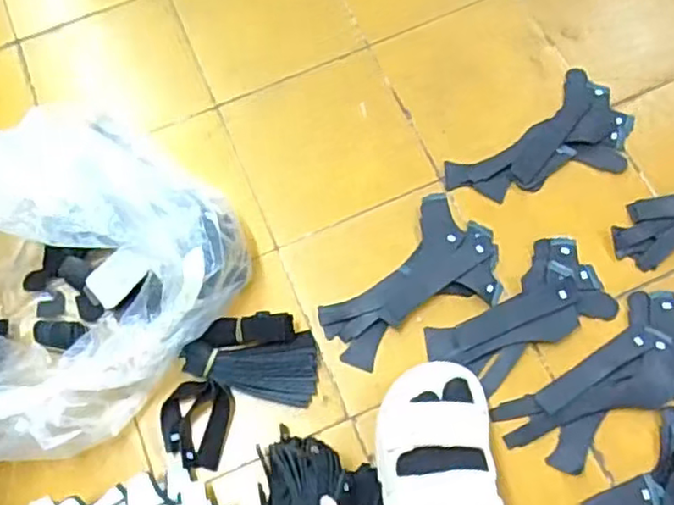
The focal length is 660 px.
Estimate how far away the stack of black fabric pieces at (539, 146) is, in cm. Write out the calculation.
Edge pixels: (448, 190), (593, 82)
Real size ≈ 20.4 cm
Size in the image = sqrt((593 - 448)^2 + (190 - 82)^2) = 181 px
Depth = focal length * real size / size in the image = 660 * 20.4 / 181 = 74.4 cm
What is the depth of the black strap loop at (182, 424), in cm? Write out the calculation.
Edge pixels: (195, 381), (195, 468)
Real size ≈ 8.7 cm
Size in the image = 468 - 381 = 87 px
Depth = focal length * real size / size in the image = 660 * 8.7 / 87 = 66.0 cm
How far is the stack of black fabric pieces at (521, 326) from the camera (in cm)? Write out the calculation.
Edge pixels: (428, 358), (578, 255)
Real size ≈ 18.7 cm
Size in the image = sqrt((578 - 428)^2 + (358 - 255)^2) = 182 px
Depth = focal length * real size / size in the image = 660 * 18.7 / 182 = 67.8 cm
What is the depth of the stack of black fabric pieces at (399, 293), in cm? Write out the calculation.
Edge pixels: (483, 226), (350, 365)
Real size ≈ 20.4 cm
Size in the image = sqrt((483 - 350)^2 + (365 - 226)^2) = 192 px
Depth = focal length * real size / size in the image = 660 * 20.4 / 192 = 70.1 cm
